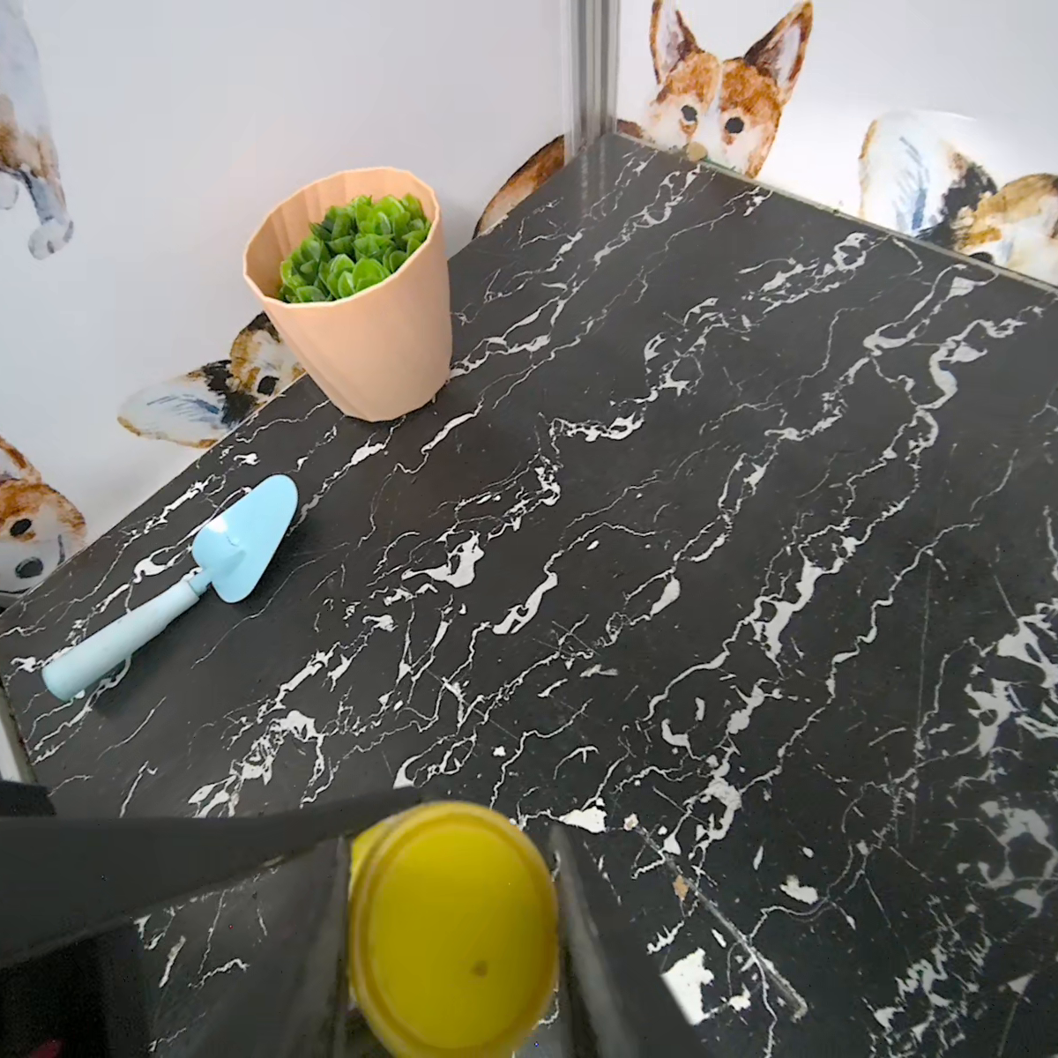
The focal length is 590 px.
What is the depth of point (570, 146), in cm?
61.0
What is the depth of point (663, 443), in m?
0.396
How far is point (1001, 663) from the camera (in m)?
0.299
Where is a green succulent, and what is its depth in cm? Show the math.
Pixel: (368, 236)
Opposite edges: (332, 207), (366, 288)
Apparent size = sqrt((366 - 332)^2 + (288 - 207)^2) = 88 px
Real size: about 5.5 cm
Distance = focal length * real size / apparent size = 590 * 5.5 / 88 = 36.9 cm
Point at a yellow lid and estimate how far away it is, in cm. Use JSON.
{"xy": [450, 905], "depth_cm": 8.5}
